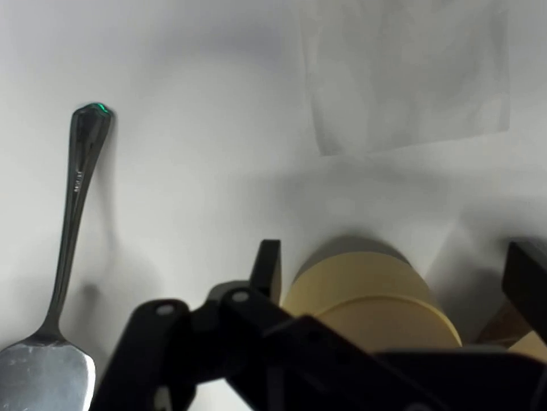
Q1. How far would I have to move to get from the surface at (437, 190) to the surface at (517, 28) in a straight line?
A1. Around 9.9 centimeters.

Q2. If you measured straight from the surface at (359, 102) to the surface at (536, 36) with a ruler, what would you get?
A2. Around 10.5 centimeters.

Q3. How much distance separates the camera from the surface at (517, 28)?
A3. Around 22.1 centimeters.

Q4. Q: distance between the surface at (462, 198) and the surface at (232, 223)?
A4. Around 14.0 centimeters.

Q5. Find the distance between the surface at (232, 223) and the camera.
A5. Around 25.4 centimeters.

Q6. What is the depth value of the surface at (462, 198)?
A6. Around 24.3 centimeters.

